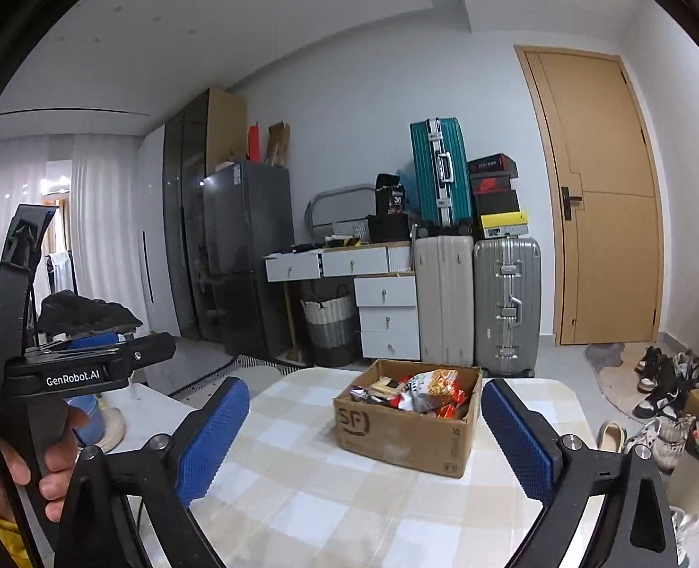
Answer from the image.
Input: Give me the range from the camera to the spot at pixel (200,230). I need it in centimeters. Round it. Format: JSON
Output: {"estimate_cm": 264}
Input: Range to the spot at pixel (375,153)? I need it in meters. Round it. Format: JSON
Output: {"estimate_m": 2.27}
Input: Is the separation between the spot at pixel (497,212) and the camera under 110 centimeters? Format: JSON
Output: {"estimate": false}
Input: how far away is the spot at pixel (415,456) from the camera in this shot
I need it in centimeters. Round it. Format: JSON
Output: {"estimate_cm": 38}
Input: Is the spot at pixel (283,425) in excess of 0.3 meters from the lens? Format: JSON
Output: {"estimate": true}
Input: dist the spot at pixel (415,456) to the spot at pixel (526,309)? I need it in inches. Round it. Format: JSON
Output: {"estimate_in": 54}
